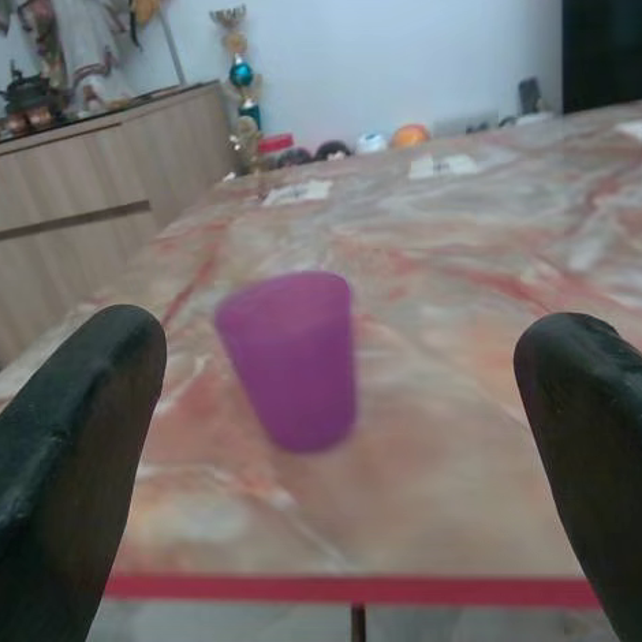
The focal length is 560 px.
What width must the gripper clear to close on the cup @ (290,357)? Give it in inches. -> 2.4 in
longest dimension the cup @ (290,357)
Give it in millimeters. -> 94 mm
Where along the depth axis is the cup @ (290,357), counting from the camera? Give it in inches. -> 10.0 in
